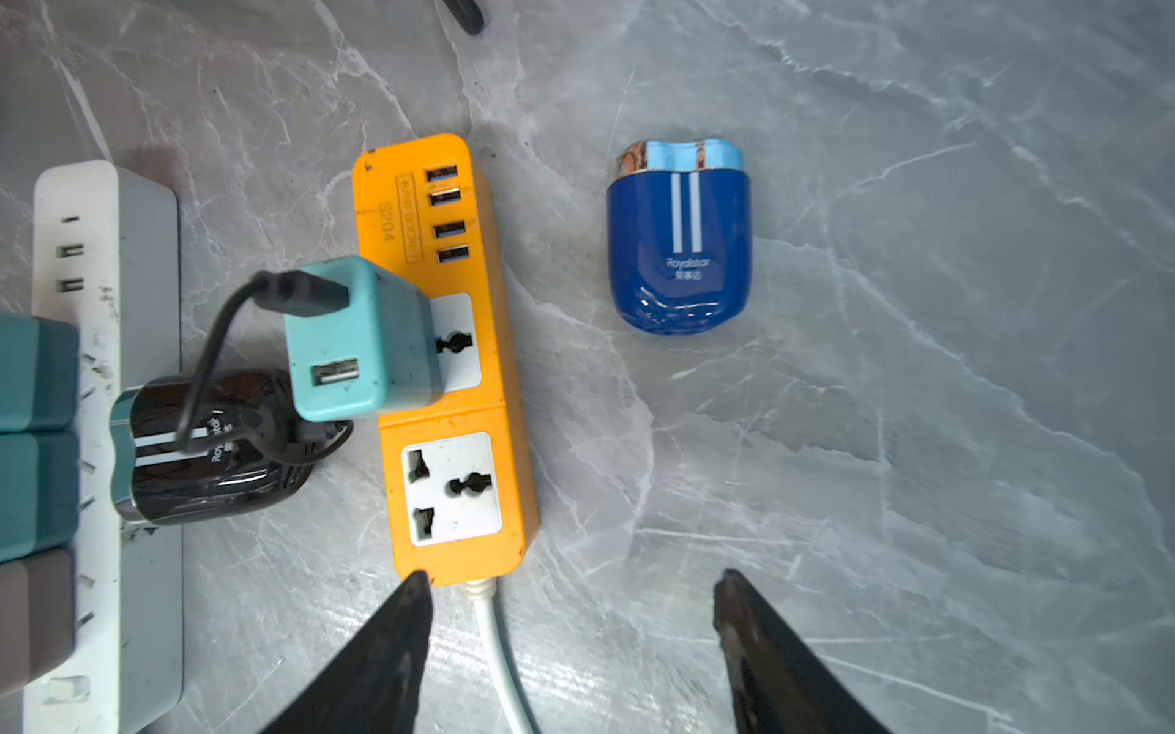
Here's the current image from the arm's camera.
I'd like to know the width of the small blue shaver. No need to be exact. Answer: 5 centimetres
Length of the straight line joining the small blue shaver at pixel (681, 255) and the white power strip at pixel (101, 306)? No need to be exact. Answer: 24 centimetres
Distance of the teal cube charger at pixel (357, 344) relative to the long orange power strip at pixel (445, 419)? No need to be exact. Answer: 5 centimetres
